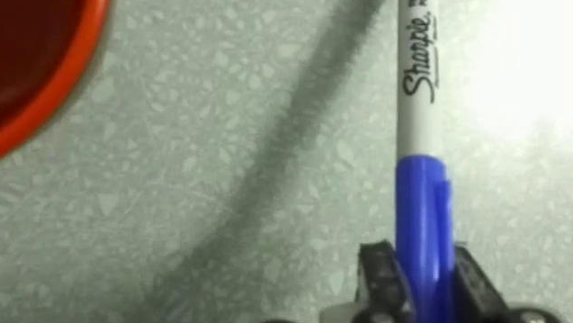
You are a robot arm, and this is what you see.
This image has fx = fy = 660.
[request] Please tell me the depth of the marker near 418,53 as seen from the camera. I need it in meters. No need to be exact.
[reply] 0.18 metres
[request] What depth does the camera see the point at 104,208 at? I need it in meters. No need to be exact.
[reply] 0.20 metres
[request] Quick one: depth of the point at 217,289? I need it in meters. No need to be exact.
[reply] 0.21 metres
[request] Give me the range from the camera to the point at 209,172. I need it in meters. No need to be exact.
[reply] 0.20 metres
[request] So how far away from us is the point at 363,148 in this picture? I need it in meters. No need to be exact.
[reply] 0.21 metres
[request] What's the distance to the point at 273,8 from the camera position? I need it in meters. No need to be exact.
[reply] 0.21 metres
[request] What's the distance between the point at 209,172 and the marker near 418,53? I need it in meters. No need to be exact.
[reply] 0.07 metres
